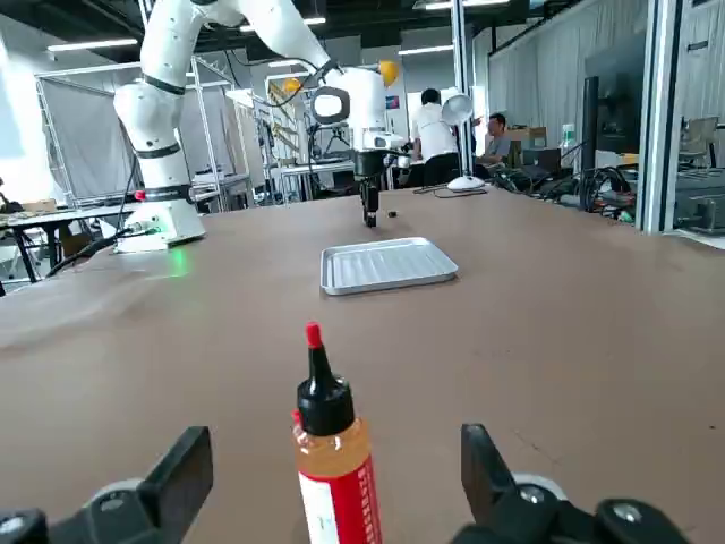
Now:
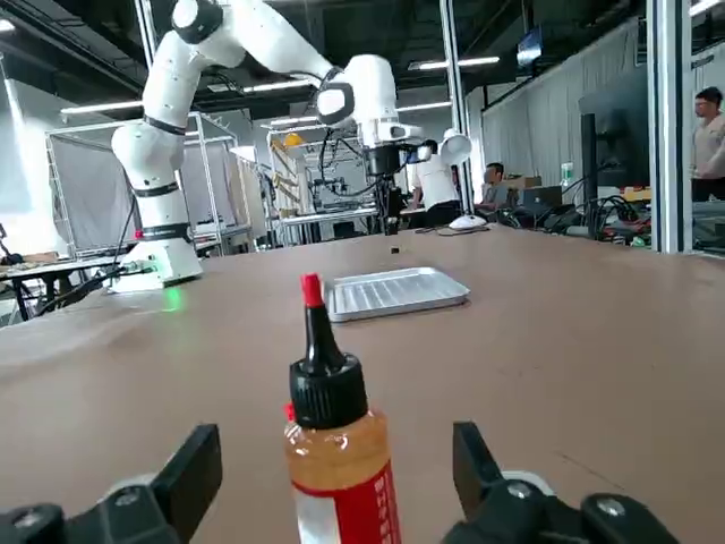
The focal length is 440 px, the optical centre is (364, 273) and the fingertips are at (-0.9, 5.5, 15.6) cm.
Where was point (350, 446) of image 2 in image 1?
[341, 447]
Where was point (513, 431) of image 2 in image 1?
[482, 411]
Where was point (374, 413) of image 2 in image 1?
[360, 419]
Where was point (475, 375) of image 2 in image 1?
[455, 356]
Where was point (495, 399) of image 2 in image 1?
[470, 381]
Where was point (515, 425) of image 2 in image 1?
[485, 406]
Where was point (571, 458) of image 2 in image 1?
[524, 437]
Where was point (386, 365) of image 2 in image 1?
[376, 341]
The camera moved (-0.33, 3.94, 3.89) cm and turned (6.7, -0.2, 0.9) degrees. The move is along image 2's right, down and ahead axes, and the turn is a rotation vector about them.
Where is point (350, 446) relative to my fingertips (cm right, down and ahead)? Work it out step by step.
Same point in image 1: (341, 447)
Lens distortion: small
Corrected for the turn = (341, 447) rotated by (-6.7, 0.2, -0.9) degrees = (345, 510)
Disparity in y = 510 − 446 = 64 px
Pixels from centre = 510 − 273 = 237 px
Depth = (focal length × move down − pixels from centre × move ahead) / disparity = (440 × 3.94 − 237 × 3.89) / 64 = (1733.6 − 921.93) / 64 = 811.67 / 64 = 12.7 cm
Right of the camera = (x − centre x) × depth / focal length = (350 − 364) × 12.7 / 440 = -0.4 cm
Down from the camera = (y − centre y) × depth / focal length = (446 − 273) × 12.7 / 440 = 5.0 cm
Offset = (right, down, depth) − fingertips = (-0.4, 5.0, 12.7) − (-0.9, 5.5, 15.6) = (0.5, -0.5, -2.9) cm
Between the fingers? maybe
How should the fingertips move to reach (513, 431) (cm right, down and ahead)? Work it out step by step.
Same point in image 1: (482, 411)
Lens distortion: small
Corrected for the turn = (482, 411) rotated by (-6.7, 0.2, -0.9) degrees = (492, 468)
Disparity in y = 468 − 431 = 37 px
Pixels from centre = 468 − 273 = 195 px
Depth = (focal length × move down − pixels from centre × move ahead) / disparity = (440 × 3.94 − 195 × 3.89) / 37 = (1733.6 − 758.55) / 37 = 975.05 / 37 = 26.4 cm
Right of the camera = (x − centre x) × depth / focal length = (513 − 364) × 26.4 / 440 = 8.9 cm
Down from the camera = (y − centre y) × depth / focal length = (431 − 273) × 26.4 / 440 = 9.5 cm
Offset = (right, down, depth) − fingertips = (8.9, 9.5, 26.4) − (-0.9, 5.5, 15.6) = (9.8, 4.0, 10.8) cm
Between the fingers? no
